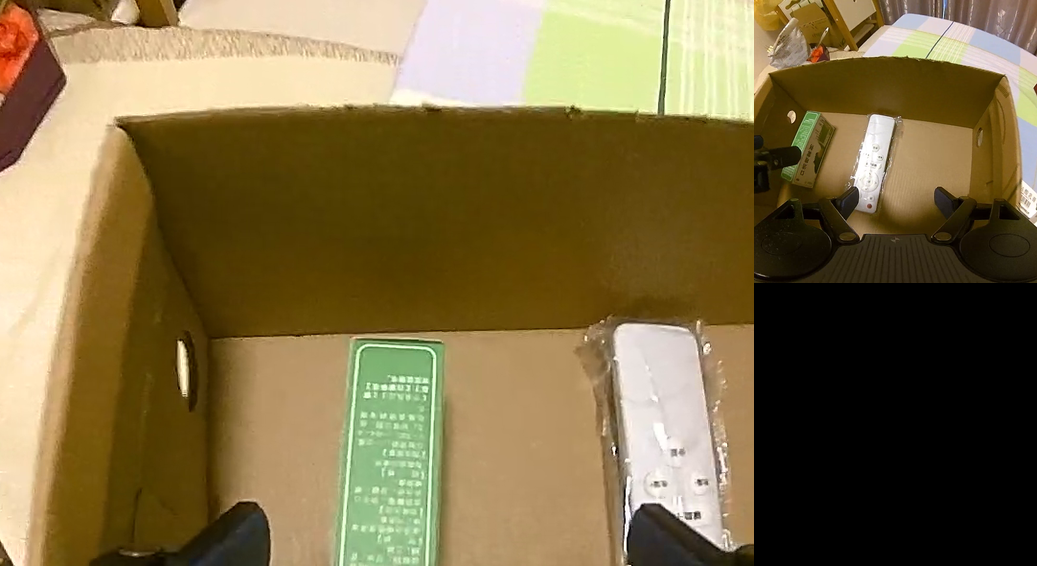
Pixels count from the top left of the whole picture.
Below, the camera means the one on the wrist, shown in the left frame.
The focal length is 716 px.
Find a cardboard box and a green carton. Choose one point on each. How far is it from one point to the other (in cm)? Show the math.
Cardboard box: pixel (562, 210), depth ~ 22.5 cm
Green carton: pixel (385, 517), depth ~ 20.4 cm
Gap across the image ~ 10.8 cm
Depth gap = 22.5 - 20.4 = 2.1 cm
Total distance = sqrt(gap across the image**2 + depth gap**2) = sqrt(10.8**2 + 2.1**2) = 11.0 cm
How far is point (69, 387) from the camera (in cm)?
14.0
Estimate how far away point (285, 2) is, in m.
0.859
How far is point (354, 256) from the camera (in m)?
0.240
